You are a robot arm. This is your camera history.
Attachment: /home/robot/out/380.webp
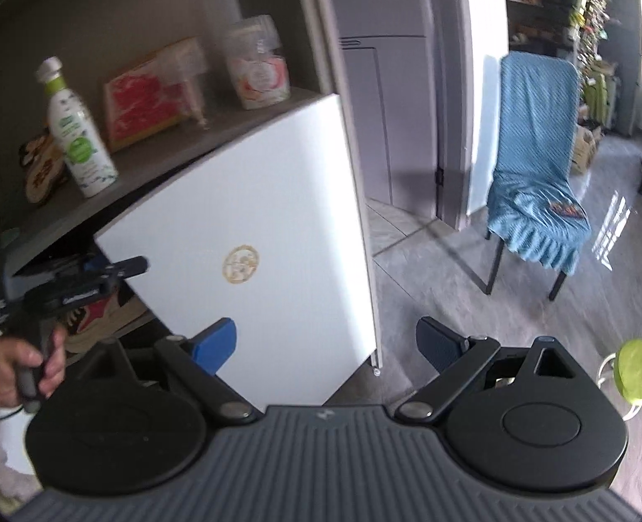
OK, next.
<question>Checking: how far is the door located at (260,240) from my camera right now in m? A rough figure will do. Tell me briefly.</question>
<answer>Estimated at 0.52 m.</answer>
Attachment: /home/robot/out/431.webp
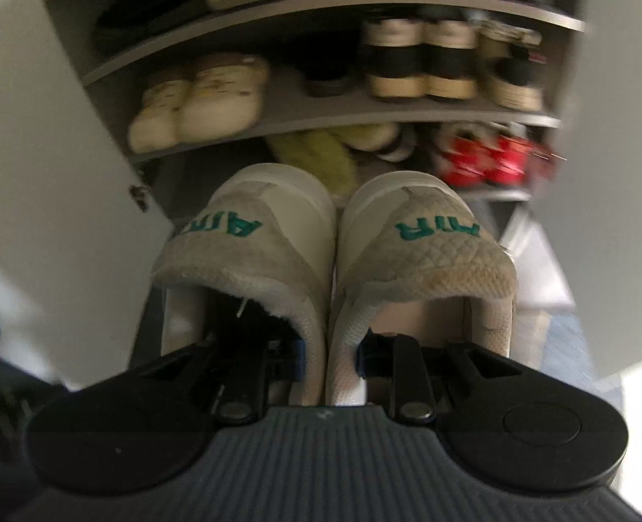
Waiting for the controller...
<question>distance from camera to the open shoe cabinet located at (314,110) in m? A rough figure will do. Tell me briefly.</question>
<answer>That's 0.40 m.</answer>
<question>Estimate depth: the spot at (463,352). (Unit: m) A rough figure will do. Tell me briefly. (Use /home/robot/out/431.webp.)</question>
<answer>It's roughly 0.08 m from the lens.</answer>
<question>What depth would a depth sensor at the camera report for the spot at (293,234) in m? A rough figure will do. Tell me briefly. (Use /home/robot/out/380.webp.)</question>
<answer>The camera is 0.55 m from the spot at (293,234).</answer>
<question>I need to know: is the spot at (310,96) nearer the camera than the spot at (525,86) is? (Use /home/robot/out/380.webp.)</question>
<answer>yes</answer>
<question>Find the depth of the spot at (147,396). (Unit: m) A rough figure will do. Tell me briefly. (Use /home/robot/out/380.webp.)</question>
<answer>It's 0.06 m away.</answer>
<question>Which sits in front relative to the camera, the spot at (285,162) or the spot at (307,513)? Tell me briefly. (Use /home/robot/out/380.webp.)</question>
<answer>Closer: the spot at (307,513)</answer>
